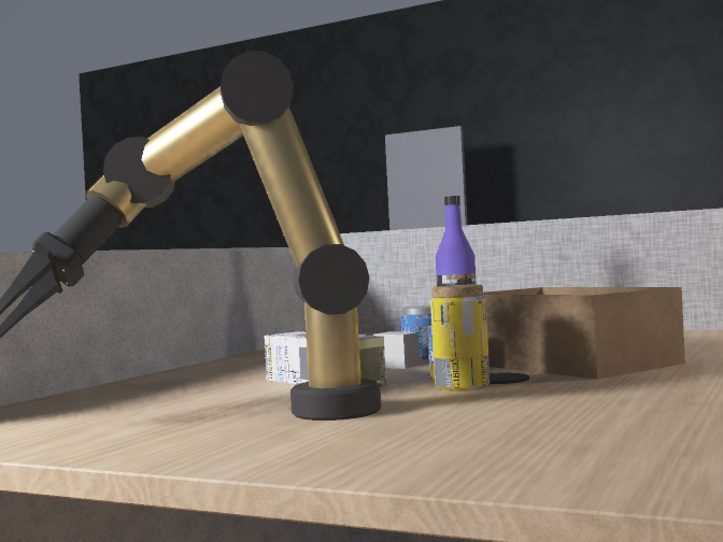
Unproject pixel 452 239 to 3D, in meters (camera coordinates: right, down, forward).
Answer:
(0.173, -0.061, 1.613)

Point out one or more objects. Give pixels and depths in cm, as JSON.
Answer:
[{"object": "block", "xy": [401, 350], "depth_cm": 143.2}, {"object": "coaster", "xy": [508, 378], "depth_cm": 123.6}, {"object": "jar", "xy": [459, 338], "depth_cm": 115.4}]

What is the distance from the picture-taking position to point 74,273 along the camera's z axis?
104.3cm

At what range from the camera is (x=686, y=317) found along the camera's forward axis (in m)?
1.819

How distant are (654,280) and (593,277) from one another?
0.434 feet

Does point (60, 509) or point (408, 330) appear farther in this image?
point (408, 330)

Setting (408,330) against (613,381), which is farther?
(408,330)

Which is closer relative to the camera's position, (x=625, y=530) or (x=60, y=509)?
(x=625, y=530)

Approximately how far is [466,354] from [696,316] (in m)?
0.873

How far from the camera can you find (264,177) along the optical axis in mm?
1024

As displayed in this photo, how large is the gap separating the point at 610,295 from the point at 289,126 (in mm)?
534

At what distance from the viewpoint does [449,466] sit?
2.472ft

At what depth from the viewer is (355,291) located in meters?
1.009

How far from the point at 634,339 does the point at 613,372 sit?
0.214 ft

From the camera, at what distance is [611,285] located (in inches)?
74.31

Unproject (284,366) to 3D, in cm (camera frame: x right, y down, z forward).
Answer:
(-12.1, 15.0, 133.3)

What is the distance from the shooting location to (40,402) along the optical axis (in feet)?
4.148

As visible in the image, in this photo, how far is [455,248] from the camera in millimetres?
1605
